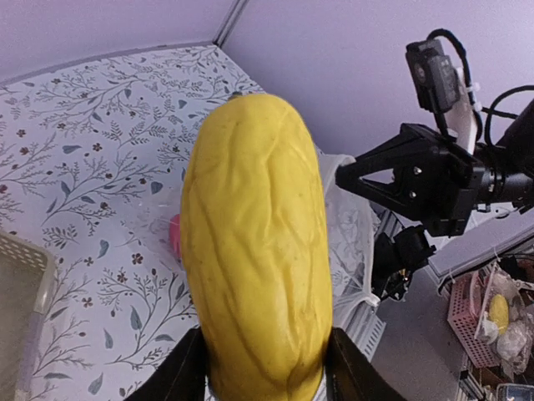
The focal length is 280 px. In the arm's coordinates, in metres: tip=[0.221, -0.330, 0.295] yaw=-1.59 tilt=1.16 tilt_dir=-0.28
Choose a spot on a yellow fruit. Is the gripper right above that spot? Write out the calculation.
Yellow fruit: pixel (253, 220)
Where the gripper would land: (265, 340)
Offset right in the image ≈ -0.025 m
Offset up in the image ≈ 0.024 m
Image right, in the arm's axes = (cos(yaw), sin(yaw)) = (cos(-1.59), sin(-1.59)) = (-0.019, -1.000)
Image up, in the arm's axes = (-sin(yaw), cos(yaw)) = (1.000, -0.019)
Move = offset right × image right + offset up × image up = -0.025 × (-0.019, -1.000) + 0.024 × (1.000, -0.019) = (0.024, 0.025) m
Goal = tip + move = (0.221, -0.330) + (0.024, 0.025) = (0.245, -0.305) m
Length of the move = √(0.024² + 0.025²) = 0.035 m
Lined up (within 0.02 m)? 0.035 ≥ 0.02, so no
